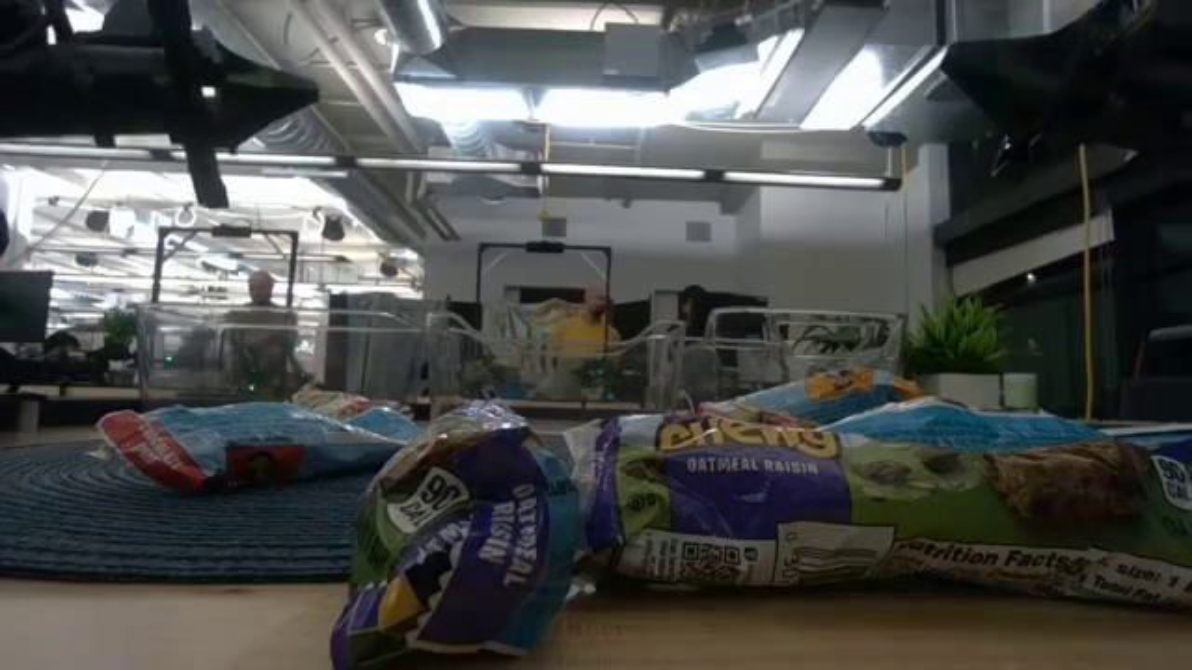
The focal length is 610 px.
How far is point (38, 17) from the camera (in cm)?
39.5
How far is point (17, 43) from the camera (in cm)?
37.5
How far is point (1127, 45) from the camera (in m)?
0.327
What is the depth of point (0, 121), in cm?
37.4
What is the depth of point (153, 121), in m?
0.414
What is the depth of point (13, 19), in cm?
38.7
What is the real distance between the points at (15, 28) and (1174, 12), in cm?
67.3
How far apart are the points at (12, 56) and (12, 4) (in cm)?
4.3
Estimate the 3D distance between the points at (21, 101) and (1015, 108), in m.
0.646
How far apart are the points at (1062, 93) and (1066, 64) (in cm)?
1.9
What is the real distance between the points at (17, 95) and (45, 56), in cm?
3.0
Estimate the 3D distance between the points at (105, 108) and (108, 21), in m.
0.075
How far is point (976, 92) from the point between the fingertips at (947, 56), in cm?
3.2
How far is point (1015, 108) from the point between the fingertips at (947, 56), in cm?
6.0
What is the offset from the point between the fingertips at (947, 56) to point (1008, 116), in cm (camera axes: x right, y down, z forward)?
4.1, 4.3, -0.4
